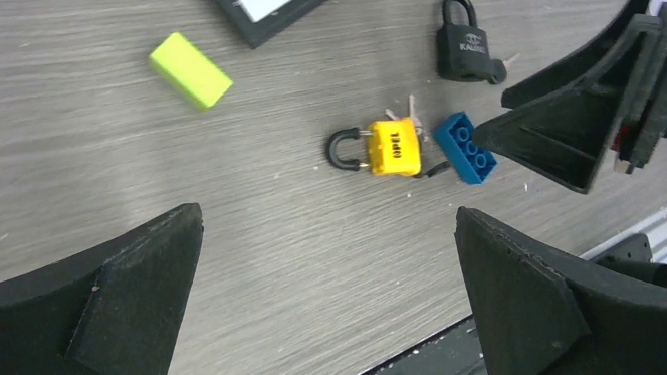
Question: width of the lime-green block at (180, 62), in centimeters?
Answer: Roughly 2.9 cm.

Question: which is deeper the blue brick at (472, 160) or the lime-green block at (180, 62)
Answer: The blue brick.

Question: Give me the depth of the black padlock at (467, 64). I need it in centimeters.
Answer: Roughly 41.2 cm.

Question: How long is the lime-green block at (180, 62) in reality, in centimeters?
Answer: Roughly 5.0 cm.

